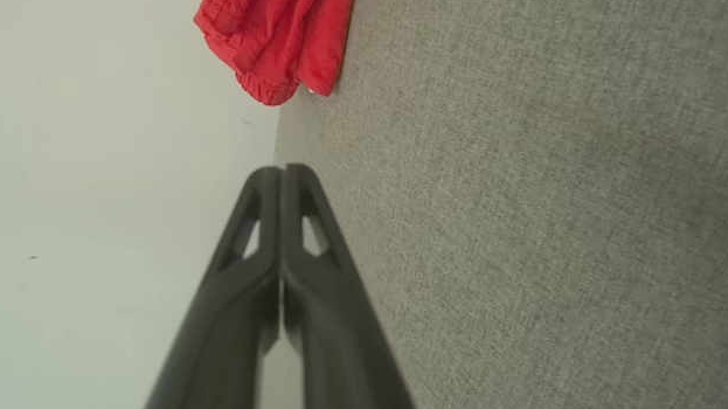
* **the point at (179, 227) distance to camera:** 659 mm
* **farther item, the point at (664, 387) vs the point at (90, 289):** The point at (90, 289)
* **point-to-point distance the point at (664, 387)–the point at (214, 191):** 564 mm
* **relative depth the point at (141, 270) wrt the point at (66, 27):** 169 mm
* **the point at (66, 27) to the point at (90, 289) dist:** 313 mm
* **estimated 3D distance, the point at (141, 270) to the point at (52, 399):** 225 mm
